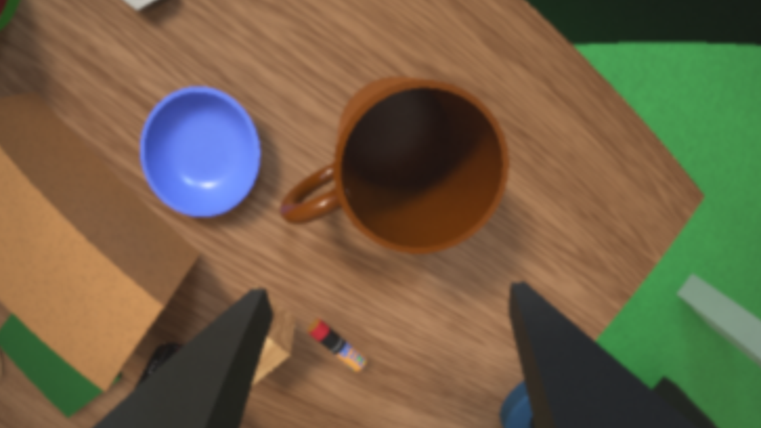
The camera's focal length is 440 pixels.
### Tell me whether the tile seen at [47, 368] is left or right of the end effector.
left

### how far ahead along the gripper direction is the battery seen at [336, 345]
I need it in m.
0.140 meters

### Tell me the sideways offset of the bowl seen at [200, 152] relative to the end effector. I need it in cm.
left 13.3 centimeters

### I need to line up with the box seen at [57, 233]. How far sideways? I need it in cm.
left 19.4 centimeters

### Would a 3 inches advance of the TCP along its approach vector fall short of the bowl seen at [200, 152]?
yep

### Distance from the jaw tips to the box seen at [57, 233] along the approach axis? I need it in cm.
7.4 centimeters

